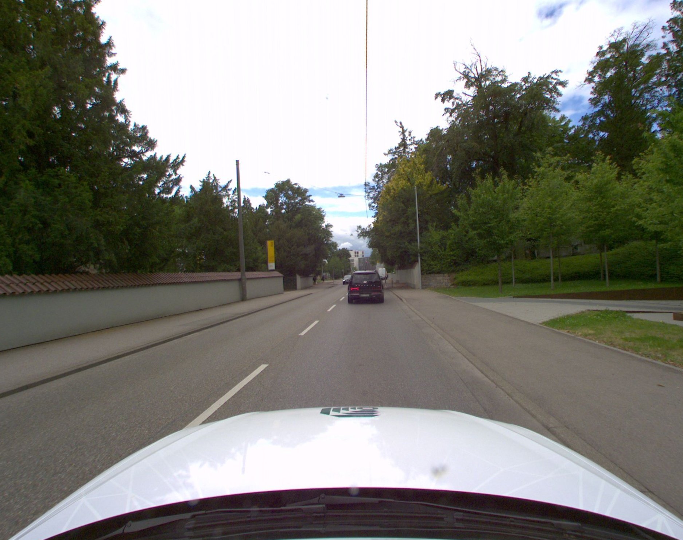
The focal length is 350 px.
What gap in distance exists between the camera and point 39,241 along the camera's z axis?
10244 mm

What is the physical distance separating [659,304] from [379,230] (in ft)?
65.7

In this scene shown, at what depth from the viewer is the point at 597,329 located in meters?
7.66

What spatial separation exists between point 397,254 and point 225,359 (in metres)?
25.2

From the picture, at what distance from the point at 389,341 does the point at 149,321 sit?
10.3 m

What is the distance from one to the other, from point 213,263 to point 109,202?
12904 mm

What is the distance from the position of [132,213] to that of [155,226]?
3.58ft

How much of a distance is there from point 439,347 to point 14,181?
12.9 m

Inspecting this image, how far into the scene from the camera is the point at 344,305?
18181 millimetres

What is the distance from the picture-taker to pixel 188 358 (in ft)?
23.2

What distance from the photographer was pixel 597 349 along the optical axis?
239 inches

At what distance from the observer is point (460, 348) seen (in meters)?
6.89

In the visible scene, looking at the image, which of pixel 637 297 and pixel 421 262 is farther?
pixel 421 262

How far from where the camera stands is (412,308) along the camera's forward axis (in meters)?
15.2

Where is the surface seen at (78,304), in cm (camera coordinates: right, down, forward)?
(-769, 101, 1044)

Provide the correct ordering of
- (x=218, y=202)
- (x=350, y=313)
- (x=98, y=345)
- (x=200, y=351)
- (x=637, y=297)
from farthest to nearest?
(x=218, y=202) > (x=637, y=297) > (x=350, y=313) > (x=98, y=345) > (x=200, y=351)

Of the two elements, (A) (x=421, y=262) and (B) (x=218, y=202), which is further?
(A) (x=421, y=262)

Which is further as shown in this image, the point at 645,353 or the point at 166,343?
the point at 166,343

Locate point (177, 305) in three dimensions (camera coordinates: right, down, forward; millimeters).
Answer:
(-7316, 1587, 15866)

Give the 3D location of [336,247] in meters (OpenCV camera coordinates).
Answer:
(-1.01, -4.90, 78.89)

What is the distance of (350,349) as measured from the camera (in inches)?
283

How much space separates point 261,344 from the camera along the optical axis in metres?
8.05

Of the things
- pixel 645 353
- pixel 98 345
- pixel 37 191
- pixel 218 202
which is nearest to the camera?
pixel 645 353
